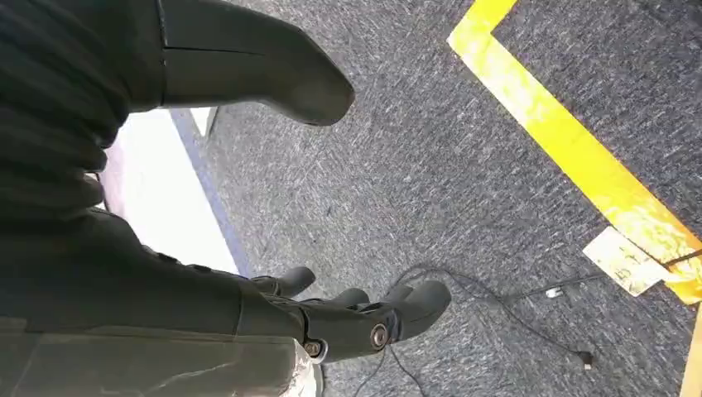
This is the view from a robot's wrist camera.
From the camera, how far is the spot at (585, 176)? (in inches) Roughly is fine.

22 in

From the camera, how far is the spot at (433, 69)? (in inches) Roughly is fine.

29 in

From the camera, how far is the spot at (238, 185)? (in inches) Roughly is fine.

58 in

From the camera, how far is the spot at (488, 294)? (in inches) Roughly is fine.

29 in

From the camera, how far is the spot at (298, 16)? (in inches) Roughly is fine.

41 in

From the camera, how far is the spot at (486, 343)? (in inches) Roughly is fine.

29 in

